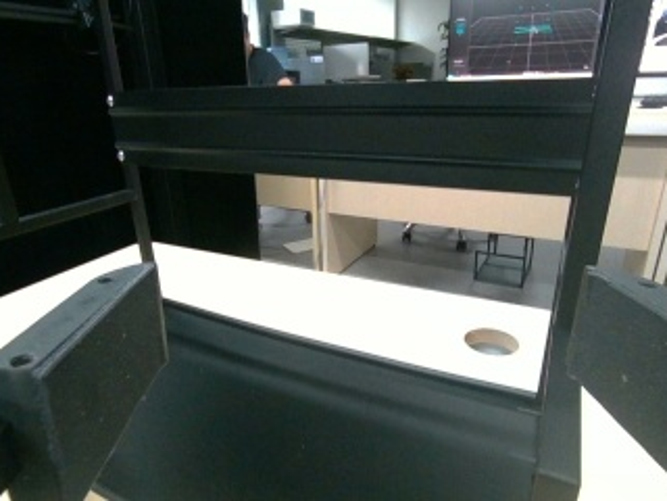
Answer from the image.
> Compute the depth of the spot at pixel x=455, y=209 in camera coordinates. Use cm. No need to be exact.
It's 152 centimeters away.
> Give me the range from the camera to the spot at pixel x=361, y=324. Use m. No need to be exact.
About 0.38 meters from the camera.
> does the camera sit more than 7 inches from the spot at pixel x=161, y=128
yes
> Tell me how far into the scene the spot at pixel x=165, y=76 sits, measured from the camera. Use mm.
It's roughly 1383 millimeters from the lens.
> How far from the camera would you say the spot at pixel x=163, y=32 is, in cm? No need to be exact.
It's about 133 centimeters away.
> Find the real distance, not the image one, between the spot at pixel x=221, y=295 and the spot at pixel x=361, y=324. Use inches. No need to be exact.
They're about 6 inches apart.
